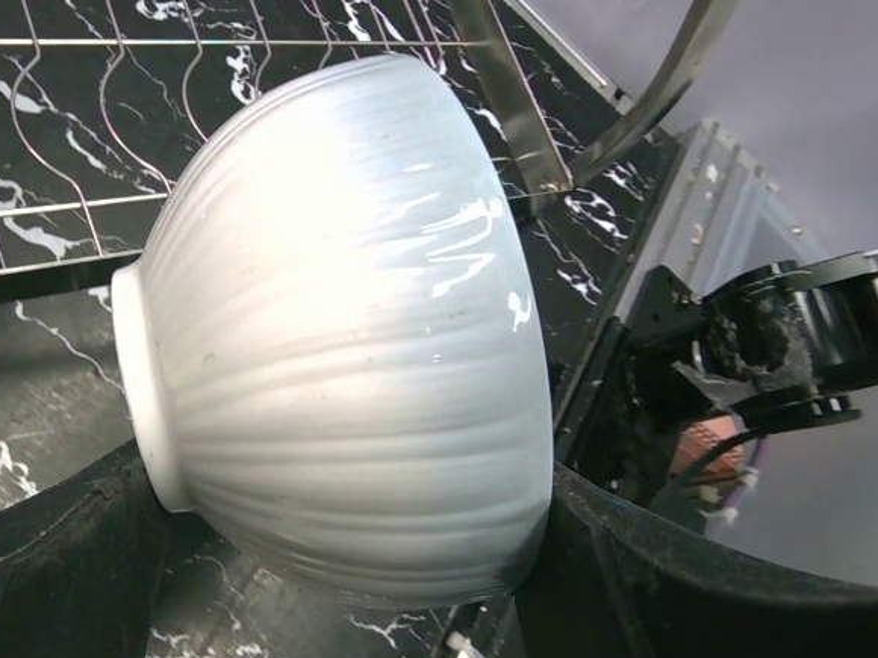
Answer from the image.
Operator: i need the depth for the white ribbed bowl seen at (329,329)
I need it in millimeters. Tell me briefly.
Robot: The depth of the white ribbed bowl seen at (329,329) is 95 millimeters.
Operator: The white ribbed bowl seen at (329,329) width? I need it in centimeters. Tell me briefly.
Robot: In reality, the white ribbed bowl seen at (329,329) is 7.0 centimeters wide.
